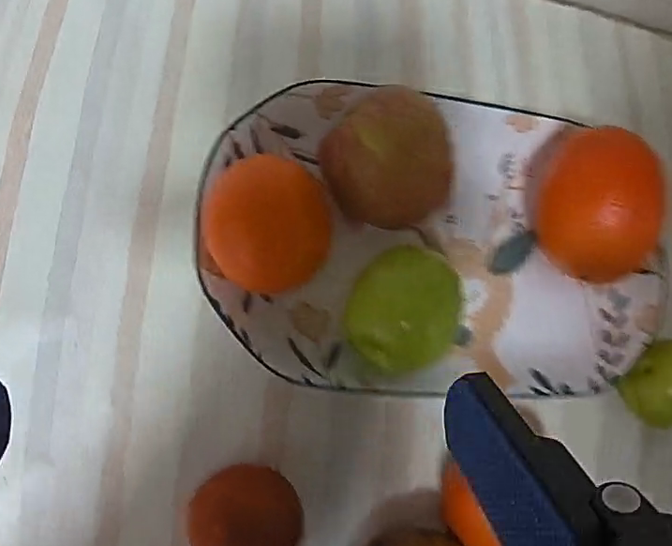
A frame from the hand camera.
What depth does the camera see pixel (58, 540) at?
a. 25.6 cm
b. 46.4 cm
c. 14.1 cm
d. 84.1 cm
a. 25.6 cm
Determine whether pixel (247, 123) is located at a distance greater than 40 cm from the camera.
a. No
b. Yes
a. No
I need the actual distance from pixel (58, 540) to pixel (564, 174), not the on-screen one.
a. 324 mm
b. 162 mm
a. 324 mm
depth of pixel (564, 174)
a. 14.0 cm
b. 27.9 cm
b. 27.9 cm
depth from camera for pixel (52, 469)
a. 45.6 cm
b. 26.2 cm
b. 26.2 cm
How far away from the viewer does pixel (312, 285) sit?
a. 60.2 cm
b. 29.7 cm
b. 29.7 cm
